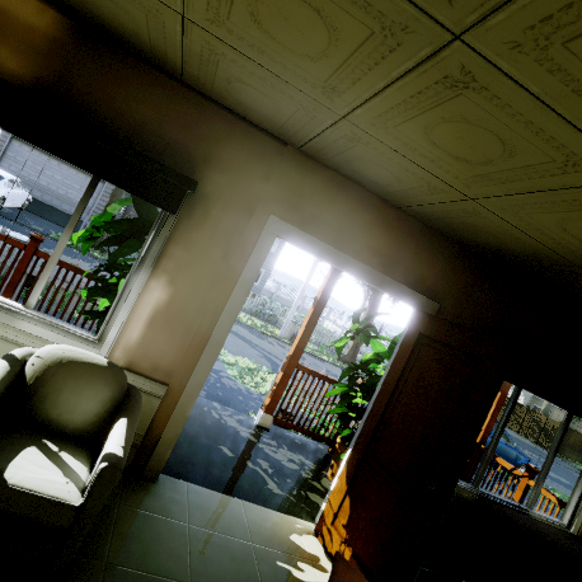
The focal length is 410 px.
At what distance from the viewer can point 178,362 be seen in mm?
3154

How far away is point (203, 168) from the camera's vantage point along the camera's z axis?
2994 millimetres

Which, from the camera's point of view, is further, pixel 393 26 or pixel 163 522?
pixel 163 522

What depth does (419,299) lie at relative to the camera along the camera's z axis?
364 centimetres

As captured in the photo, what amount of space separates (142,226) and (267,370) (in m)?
8.00

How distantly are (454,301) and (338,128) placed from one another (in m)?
2.06

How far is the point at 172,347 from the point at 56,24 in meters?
2.40

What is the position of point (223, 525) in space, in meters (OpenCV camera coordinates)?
(-0.50, 1.71, 3.12)

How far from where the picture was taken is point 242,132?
303cm

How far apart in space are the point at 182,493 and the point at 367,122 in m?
2.97

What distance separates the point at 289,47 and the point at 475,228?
78.2 inches

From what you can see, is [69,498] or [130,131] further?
[130,131]

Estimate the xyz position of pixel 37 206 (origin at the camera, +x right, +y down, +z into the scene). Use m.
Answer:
(-12.88, -4.34, 20.07)

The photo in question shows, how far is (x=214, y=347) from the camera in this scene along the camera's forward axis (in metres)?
3.20

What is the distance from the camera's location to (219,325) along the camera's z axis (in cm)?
319

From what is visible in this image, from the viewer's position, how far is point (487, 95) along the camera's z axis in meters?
1.57

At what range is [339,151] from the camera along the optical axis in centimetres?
283

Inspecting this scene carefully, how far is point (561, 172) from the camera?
1.86 meters

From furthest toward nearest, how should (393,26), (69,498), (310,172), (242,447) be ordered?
(242,447), (310,172), (69,498), (393,26)

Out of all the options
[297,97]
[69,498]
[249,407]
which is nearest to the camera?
[69,498]

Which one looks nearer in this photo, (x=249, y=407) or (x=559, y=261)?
(x=559, y=261)

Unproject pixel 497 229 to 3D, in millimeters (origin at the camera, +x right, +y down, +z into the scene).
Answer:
(1467, -449, 2902)

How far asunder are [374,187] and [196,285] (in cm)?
161
